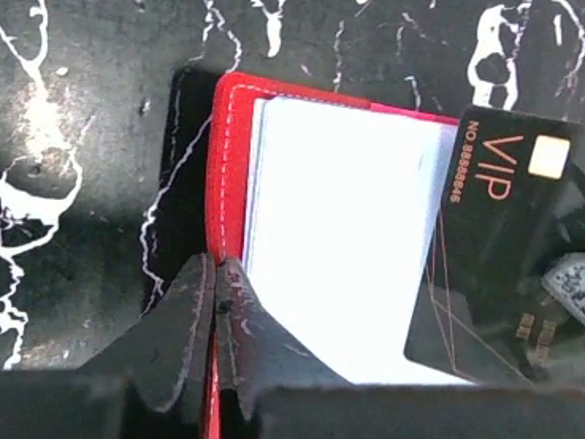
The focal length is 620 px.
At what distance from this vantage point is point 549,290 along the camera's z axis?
0.615ft

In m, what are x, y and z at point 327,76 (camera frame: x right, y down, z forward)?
(0.010, -0.042, 0.182)

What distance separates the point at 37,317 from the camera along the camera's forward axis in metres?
0.150

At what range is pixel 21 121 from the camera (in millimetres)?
138

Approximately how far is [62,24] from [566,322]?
0.160 metres

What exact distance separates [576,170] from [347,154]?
6.6 centimetres

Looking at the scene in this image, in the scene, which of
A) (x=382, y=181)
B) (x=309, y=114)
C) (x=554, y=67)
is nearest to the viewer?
(x=309, y=114)

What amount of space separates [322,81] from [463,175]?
5.1 cm

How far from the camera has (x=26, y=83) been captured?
0.137 m

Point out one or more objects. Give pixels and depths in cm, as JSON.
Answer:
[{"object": "black credit card", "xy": [522, 233], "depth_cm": 18.9}]

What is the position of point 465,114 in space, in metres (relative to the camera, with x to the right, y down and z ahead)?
(0.051, -0.031, 0.189)

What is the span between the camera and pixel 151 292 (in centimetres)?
16.6

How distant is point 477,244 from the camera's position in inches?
7.64

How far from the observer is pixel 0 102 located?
135 mm

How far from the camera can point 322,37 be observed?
17.9 cm

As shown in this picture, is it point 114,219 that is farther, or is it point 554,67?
point 554,67

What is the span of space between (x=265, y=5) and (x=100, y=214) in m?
0.072

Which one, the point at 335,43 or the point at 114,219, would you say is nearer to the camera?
the point at 114,219
